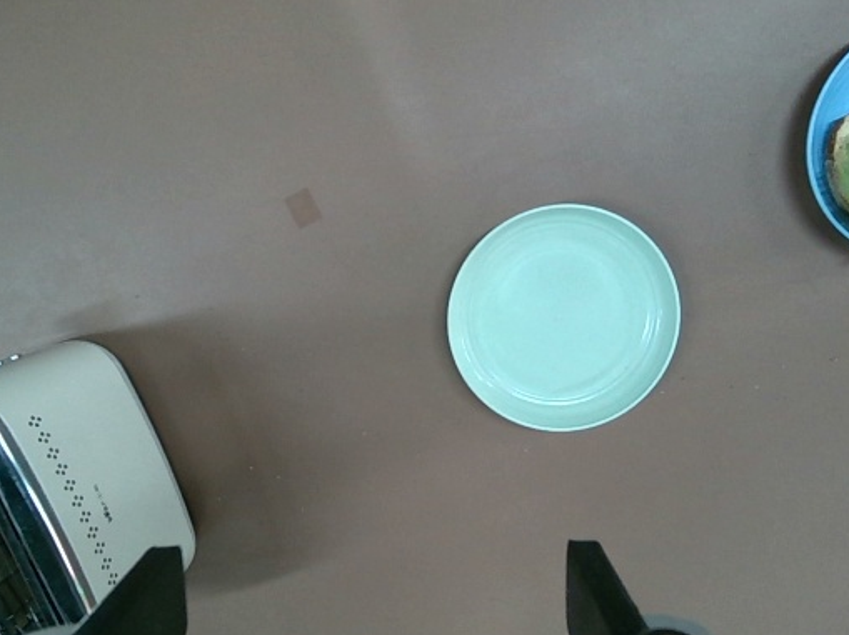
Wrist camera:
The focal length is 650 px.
the toaster depth along approach from the gripper tips (cm): 27
the toaster left or right of hand: left
sideways alignment to the mint-green plate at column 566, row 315 (cm; count right as positive): 14
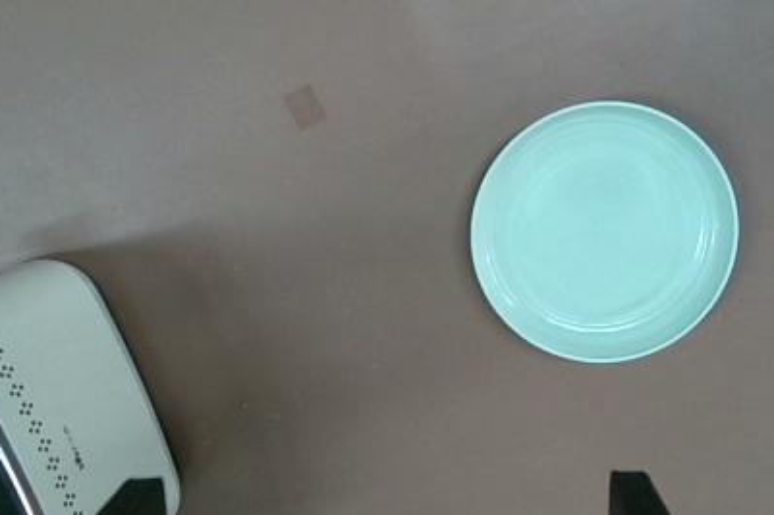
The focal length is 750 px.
the mint-green plate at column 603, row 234 depth along approach from the gripper tips (cm): 41
the mint-green plate left or right of hand: right
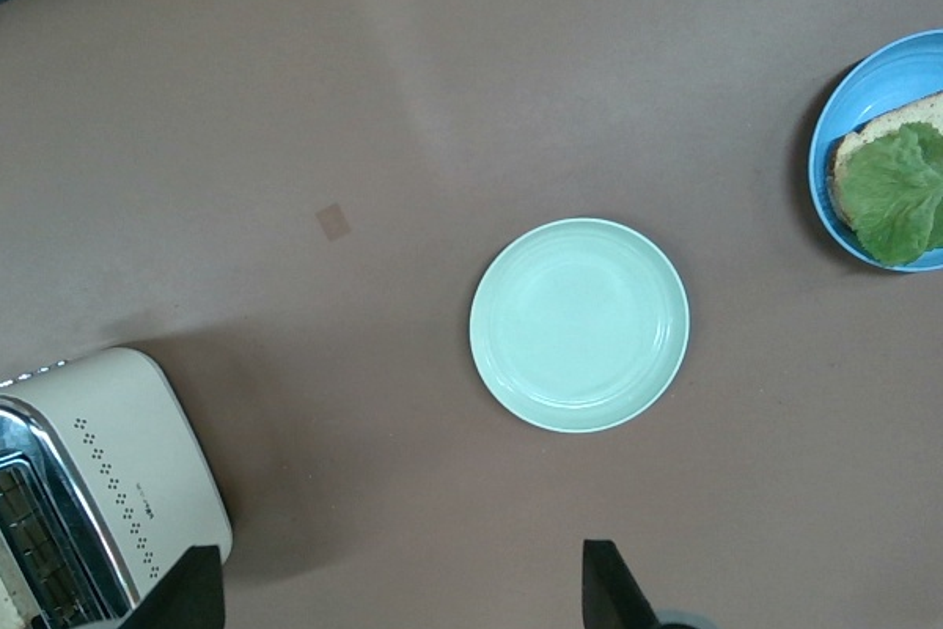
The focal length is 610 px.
the toaster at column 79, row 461 depth along approach from the gripper tips (cm): 28
the toaster left or right of hand: left
